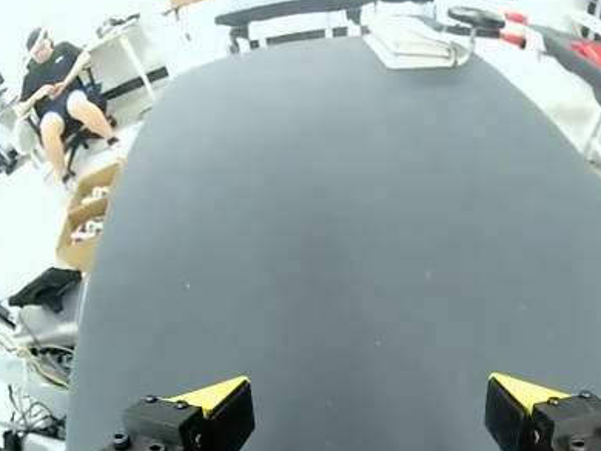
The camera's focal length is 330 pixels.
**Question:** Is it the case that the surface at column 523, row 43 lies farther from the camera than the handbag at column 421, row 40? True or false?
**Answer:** True

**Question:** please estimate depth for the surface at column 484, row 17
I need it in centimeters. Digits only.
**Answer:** 120.5

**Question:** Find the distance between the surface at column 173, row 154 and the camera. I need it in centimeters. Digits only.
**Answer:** 45.5

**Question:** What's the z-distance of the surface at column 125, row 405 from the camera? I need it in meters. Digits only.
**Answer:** 0.230

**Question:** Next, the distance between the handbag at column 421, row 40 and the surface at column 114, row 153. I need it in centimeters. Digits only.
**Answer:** 218.8

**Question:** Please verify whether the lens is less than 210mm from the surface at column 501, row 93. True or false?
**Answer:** False

